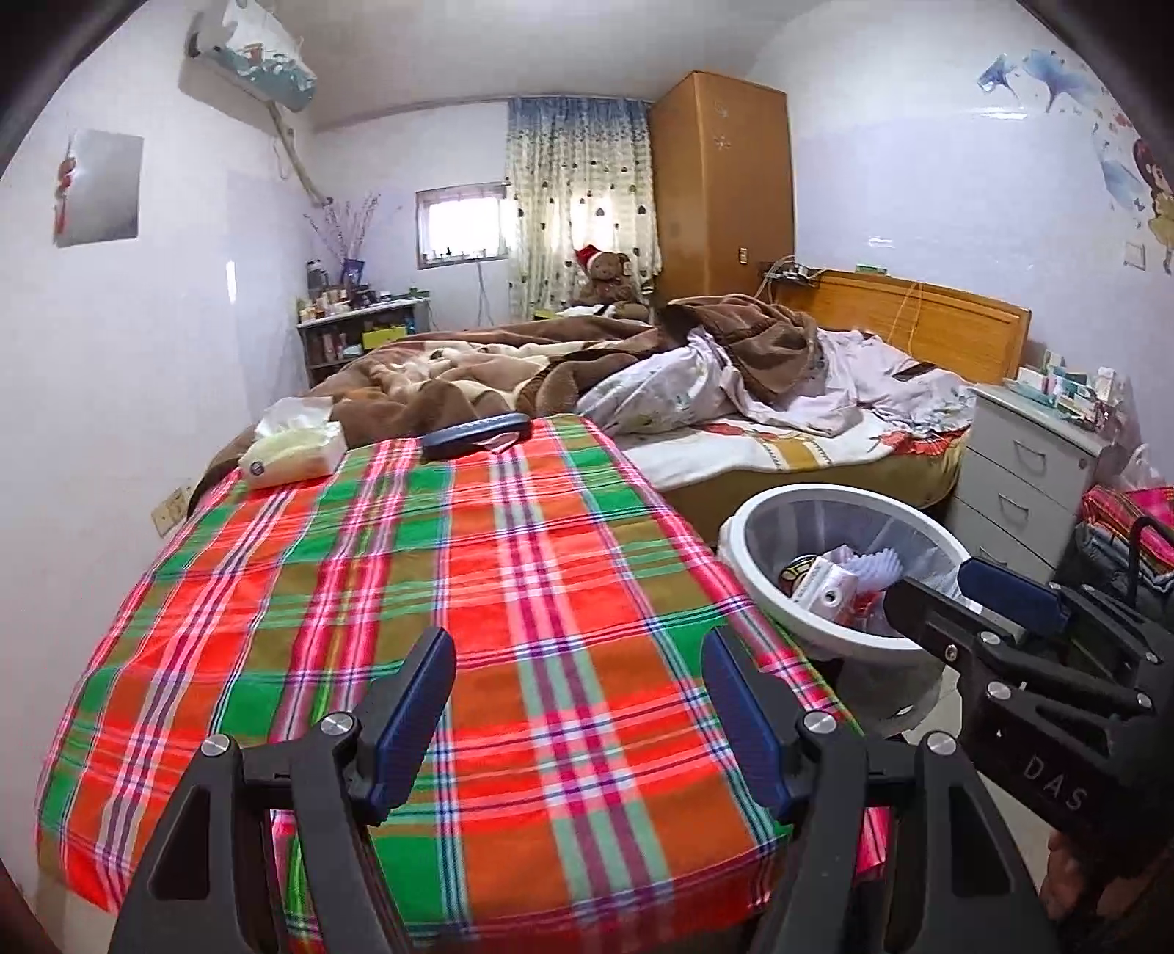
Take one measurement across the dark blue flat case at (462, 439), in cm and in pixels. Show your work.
Actual size ~ 14.6 cm
Opposite edges: (421, 451), (531, 421)
Size in pixels = sqrt((531 - 421)**2 + (451 - 421)**2) = 114 px
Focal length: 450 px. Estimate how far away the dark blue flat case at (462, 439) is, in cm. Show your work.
Distance = focal length * actual size / size in pixels = 450 * 14.6 / 114 = 57.6 cm
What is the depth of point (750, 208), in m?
1.798
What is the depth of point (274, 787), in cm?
5.8
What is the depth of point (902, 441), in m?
0.856
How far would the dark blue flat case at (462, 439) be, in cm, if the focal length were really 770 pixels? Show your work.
Distance = focal length * actual size / size in pixels = 770 * 14.6 / 114 = 98.6 cm
